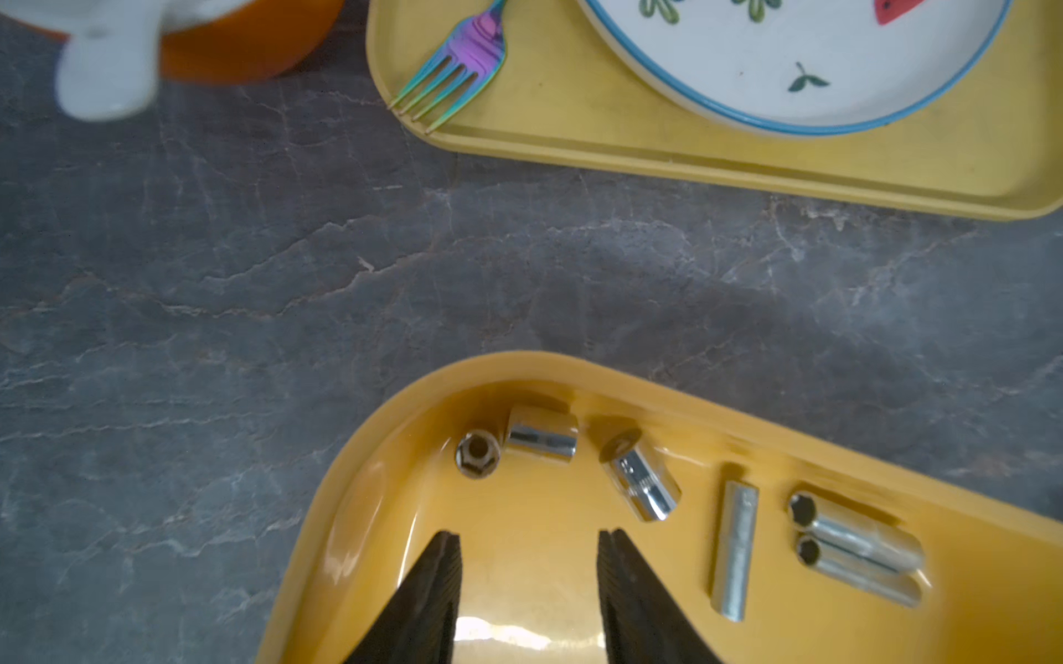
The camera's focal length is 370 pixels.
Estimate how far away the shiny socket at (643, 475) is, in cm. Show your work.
True span ≈ 1.8 cm
Opposite edges: (621, 492), (662, 461)
Span in pixels = √((662 - 621)² + (492 - 461)²) = 51 px
Distance = focal length · true span / span in pixels = 370 · 1.8 / 51 = 13.1 cm
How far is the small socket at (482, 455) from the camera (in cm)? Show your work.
True span ≈ 1.5 cm
Opposite edges: (457, 447), (499, 461)
Span in pixels = √((499 - 457)² + (461 - 447)²) = 44 px
Distance = focal length · true span / span in pixels = 370 · 1.5 / 44 = 12.6 cm
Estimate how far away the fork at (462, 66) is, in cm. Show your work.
True span ≈ 2.3 cm
Opposite edges: (440, 47), (485, 86)
Span in pixels = √((485 - 440)² + (86 - 47)²) = 60 px
Distance = focal length · true span / span in pixels = 370 · 2.3 / 60 = 14.2 cm
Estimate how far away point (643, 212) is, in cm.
15.8
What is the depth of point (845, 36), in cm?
15.9
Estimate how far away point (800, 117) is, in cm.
14.9
